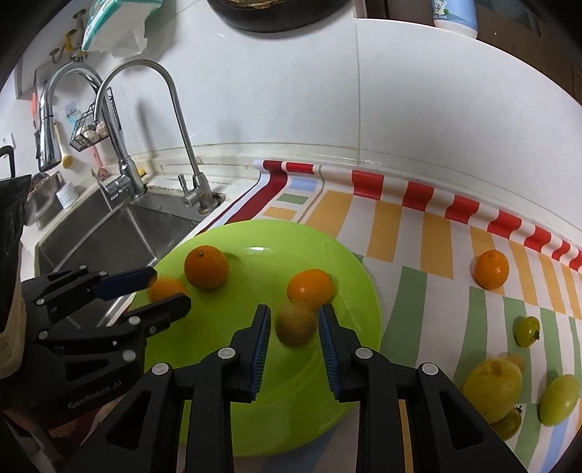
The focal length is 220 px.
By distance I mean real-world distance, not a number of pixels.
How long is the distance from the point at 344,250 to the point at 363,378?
0.140 meters

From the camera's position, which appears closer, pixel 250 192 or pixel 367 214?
pixel 367 214

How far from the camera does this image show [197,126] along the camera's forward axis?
0.353 meters

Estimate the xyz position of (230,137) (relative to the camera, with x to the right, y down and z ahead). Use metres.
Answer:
(-0.110, -0.197, 0.346)

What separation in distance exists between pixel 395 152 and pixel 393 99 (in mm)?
72

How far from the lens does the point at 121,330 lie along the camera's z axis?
0.276 ft

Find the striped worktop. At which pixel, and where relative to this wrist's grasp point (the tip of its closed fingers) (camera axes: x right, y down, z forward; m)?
[411,233], offset (0.134, -0.056, 0.105)

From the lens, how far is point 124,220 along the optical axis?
0.379 meters

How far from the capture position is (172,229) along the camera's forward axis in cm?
32.3

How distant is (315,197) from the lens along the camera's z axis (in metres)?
0.303

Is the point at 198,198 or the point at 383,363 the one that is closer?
the point at 383,363

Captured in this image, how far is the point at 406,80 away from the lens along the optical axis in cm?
17.8

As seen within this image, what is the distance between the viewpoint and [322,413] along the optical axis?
4.19 inches

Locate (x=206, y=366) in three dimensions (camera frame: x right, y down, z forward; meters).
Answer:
(-0.030, 0.040, 0.066)

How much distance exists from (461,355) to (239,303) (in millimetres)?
193

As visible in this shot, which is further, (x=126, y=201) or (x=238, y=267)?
(x=126, y=201)

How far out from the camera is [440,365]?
12.7 cm

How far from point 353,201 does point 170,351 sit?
0.270m

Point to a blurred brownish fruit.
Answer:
(295, 325)
